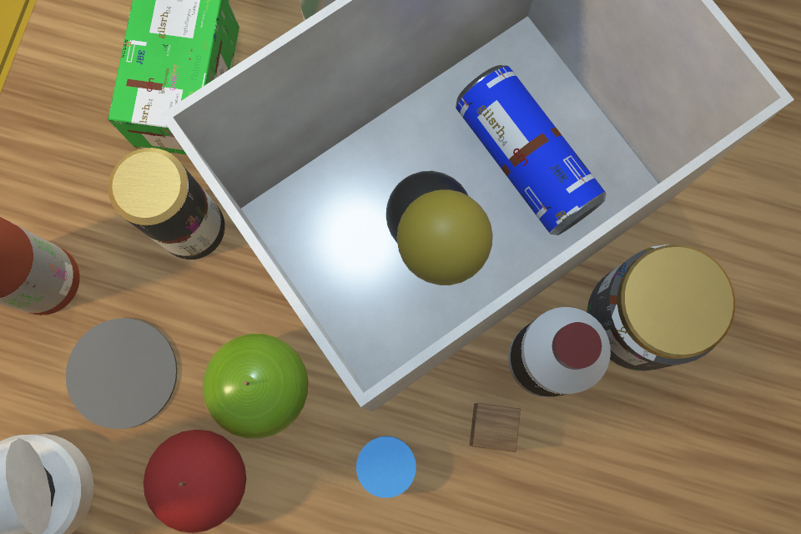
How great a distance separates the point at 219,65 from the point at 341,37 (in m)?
0.183

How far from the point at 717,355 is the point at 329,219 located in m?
0.326

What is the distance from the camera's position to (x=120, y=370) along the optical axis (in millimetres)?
688

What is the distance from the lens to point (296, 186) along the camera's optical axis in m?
0.715

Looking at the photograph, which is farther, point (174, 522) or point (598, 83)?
point (598, 83)

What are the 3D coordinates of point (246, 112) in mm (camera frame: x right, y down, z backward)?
(-97, -98, -555)

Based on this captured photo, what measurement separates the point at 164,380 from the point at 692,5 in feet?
1.518

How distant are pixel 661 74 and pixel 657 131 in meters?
0.065

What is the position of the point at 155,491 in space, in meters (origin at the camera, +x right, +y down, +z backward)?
(-0.171, 0.157, -0.616)

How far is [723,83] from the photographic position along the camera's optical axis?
543 mm

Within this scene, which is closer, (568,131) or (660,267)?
(660,267)

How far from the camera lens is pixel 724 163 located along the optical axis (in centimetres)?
72.2

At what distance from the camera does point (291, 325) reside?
0.698 m

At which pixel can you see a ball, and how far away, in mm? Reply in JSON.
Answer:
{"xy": [445, 237], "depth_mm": 581}

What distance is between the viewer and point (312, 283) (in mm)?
701

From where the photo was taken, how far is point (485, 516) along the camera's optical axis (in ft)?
2.208

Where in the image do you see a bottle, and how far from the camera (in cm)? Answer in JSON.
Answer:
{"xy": [560, 353], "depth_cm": 56.7}

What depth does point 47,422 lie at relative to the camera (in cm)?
68.5

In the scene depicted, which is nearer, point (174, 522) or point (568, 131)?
point (174, 522)
